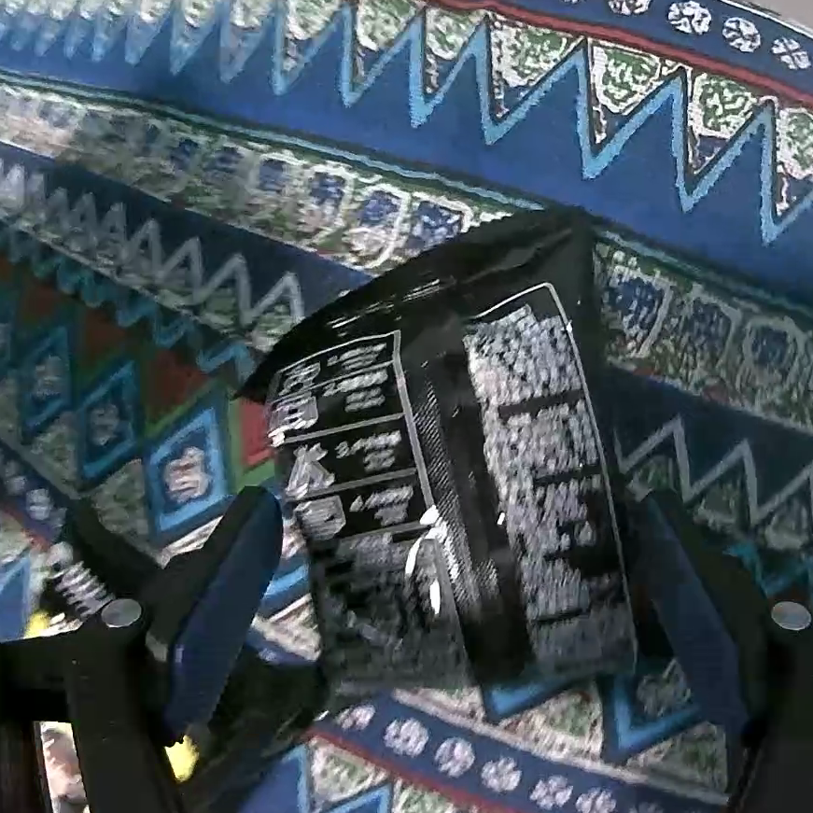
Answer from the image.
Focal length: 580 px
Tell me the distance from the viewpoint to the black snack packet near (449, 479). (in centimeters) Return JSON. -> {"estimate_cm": 10.8}
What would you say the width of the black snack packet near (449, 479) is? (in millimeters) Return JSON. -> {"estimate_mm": 65}
